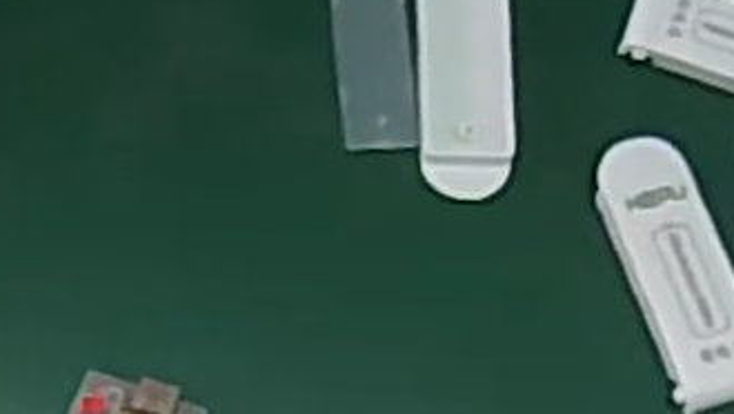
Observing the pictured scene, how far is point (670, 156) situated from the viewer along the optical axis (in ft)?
1.13

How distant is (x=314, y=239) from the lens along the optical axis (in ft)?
1.10

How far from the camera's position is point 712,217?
1.121ft

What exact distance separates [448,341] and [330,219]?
3.6cm

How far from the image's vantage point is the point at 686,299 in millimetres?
333

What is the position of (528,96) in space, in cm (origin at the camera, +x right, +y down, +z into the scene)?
(3.5, -2.4, 34.6)

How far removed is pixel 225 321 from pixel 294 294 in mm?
16

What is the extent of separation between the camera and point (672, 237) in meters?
0.34

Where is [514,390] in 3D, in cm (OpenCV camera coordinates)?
(3.1, 3.8, 33.4)

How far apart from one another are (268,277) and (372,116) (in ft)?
0.14

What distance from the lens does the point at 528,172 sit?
1.122ft

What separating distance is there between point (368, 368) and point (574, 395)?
1.70 inches

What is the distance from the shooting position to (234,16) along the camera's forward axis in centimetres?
35.3

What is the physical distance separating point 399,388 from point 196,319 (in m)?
0.04

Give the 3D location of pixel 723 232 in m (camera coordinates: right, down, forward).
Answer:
(0.075, 0.005, 0.341)

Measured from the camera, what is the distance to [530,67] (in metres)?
0.35

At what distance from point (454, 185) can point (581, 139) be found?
0.03 m

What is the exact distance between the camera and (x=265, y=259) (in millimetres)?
334
